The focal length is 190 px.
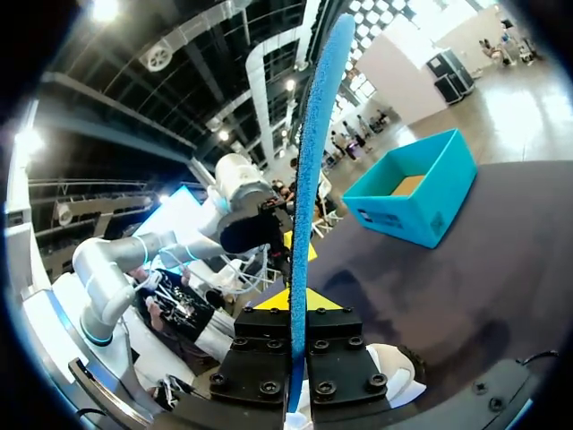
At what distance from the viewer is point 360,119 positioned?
6533 mm

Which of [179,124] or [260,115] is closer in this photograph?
[179,124]

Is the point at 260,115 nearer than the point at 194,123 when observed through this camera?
No

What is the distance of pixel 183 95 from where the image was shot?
144.75 inches

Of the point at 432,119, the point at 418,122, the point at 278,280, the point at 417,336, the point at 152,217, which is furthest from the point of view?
the point at 418,122

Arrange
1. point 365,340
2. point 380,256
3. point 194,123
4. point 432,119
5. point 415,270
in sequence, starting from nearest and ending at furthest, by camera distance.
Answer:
1. point 365,340
2. point 415,270
3. point 380,256
4. point 432,119
5. point 194,123

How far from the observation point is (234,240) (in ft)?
0.919

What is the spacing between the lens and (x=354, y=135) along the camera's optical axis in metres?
6.791

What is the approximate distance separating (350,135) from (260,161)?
392.4 centimetres

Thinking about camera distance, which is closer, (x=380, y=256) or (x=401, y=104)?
(x=380, y=256)

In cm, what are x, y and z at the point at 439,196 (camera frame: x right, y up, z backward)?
(29.4, 5.0, -31.5)

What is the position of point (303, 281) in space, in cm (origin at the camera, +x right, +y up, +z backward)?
(0.1, -2.4, -7.0)

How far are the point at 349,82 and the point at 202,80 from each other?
529.1 centimetres

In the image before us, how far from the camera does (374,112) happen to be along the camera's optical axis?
6.031m

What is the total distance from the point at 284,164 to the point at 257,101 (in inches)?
109.93

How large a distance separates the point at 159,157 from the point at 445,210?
6434 millimetres

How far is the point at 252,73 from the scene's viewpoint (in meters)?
4.255

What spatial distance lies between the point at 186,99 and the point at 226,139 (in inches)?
102.78

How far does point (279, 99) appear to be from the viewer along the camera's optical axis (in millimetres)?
6540

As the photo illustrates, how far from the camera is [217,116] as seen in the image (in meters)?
5.335

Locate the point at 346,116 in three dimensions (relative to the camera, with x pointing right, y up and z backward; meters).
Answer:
(1.897, 4.229, -6.661)

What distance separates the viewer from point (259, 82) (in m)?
4.809

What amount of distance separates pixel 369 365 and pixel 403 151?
2.304 ft
